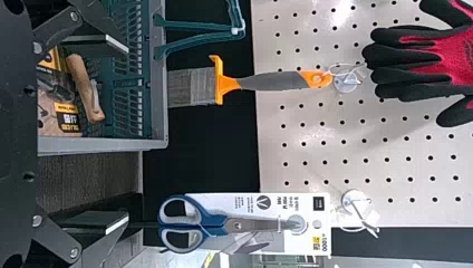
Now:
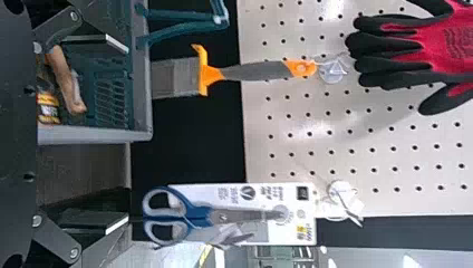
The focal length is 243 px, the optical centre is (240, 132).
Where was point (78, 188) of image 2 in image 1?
[94, 193]
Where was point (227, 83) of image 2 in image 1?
[242, 92]
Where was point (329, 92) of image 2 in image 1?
[343, 101]
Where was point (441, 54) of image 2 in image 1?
[460, 66]
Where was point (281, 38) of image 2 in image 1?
[295, 47]
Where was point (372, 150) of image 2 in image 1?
[386, 159]
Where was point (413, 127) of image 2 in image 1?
[429, 137]
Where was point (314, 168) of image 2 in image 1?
[327, 176]
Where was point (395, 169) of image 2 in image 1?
[411, 179]
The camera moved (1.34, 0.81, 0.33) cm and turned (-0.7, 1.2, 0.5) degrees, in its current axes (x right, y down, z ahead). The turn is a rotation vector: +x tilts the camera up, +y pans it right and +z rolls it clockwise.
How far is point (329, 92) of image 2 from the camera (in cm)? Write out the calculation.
Match in image 1: (343, 101)
Lens distortion: small
Corrected for the turn = (343, 101) rotated by (0.7, -1.2, -0.5) degrees = (337, 97)
Disparity in x = 337 - 329 = 8 px, too small to triangulate
Depth ≈ 36.3 cm
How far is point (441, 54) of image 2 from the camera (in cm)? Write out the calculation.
Match in image 1: (460, 66)
Lens distortion: small
Corrected for the turn = (460, 66) rotated by (0.7, -1.2, -0.5) degrees = (451, 62)
Disparity in x = 451 - 441 = 10 px
Pixels from centre = 451 - 240 = 211 px
Depth = (focal length × move right - pixels from centre × move ahead) / disparity = (243 × 1.34 - 211 × 0.33) / 10 = (325.62 - 69.63) / 10 = 255.99 / 10 = 25.6 cm
